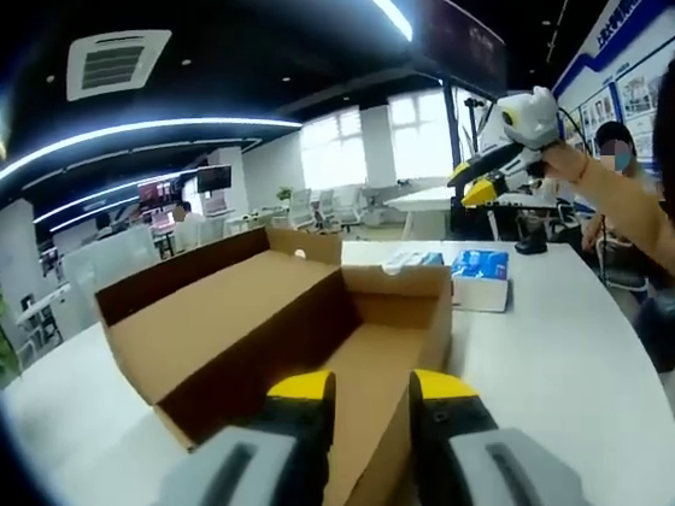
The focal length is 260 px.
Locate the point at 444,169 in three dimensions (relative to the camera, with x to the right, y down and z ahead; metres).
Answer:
(1.859, -1.514, 4.047)

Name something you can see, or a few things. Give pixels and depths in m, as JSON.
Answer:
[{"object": "shoe box", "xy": [277, 331], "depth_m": 0.245}]

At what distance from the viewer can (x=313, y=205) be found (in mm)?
4252

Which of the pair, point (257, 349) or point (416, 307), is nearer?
point (257, 349)

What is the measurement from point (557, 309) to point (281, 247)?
1.489 ft

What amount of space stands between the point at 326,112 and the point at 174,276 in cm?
538.6

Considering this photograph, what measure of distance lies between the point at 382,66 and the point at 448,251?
3.71 meters

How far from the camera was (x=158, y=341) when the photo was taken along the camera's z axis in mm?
185

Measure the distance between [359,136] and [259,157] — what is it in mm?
2604

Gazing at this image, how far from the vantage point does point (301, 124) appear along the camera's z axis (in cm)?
505.1

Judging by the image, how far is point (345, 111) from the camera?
15.114 ft

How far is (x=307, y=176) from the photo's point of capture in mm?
5360

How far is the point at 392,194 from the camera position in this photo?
4544mm

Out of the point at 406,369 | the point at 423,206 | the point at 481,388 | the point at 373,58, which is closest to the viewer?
the point at 481,388

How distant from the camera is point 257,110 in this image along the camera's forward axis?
3.90 meters

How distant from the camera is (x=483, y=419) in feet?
0.18

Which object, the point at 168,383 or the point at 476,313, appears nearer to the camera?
the point at 168,383

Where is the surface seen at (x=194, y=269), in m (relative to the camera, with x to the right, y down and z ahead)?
(-0.195, 0.020, 0.305)
